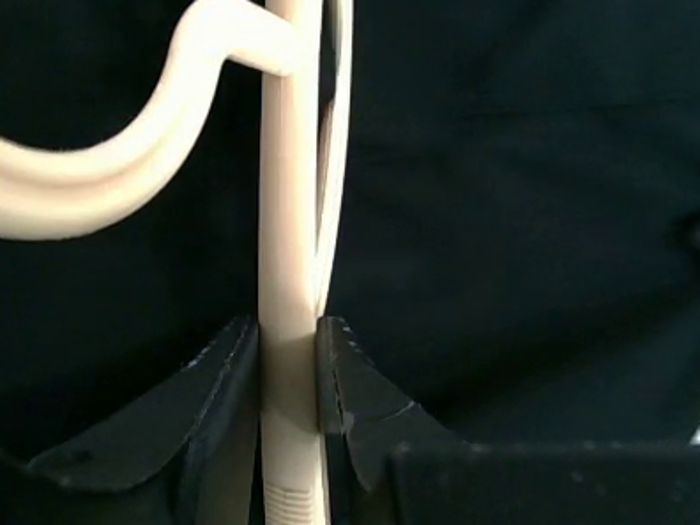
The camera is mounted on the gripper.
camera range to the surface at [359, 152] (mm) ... 174
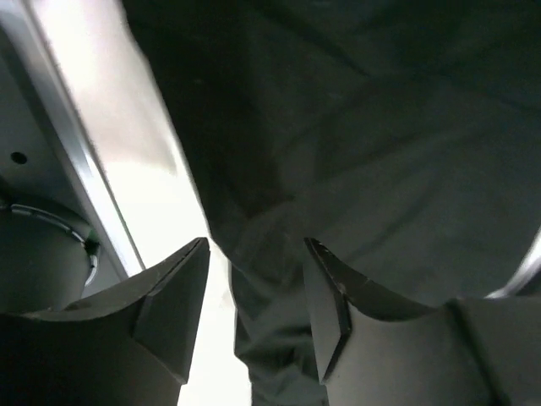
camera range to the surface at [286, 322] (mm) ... 232
